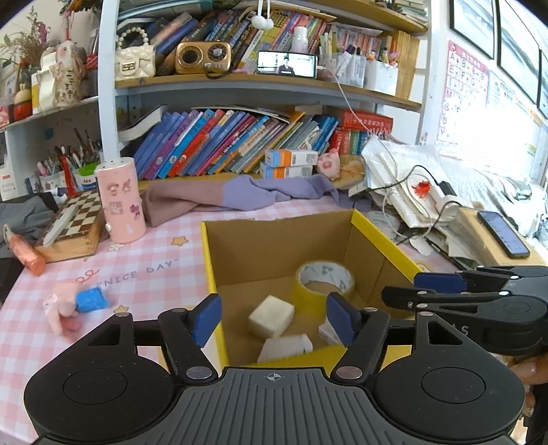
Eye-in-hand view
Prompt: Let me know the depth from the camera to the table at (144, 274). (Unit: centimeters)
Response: 38.1 centimeters.

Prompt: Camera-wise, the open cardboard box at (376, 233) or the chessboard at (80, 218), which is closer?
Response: The open cardboard box.

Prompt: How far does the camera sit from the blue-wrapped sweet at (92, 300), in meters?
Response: 0.293 meters.

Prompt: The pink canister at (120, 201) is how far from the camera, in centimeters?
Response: 40.3 centimeters.

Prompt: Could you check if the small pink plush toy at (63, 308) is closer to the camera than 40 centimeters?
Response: Yes.

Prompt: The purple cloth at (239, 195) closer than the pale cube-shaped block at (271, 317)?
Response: No.

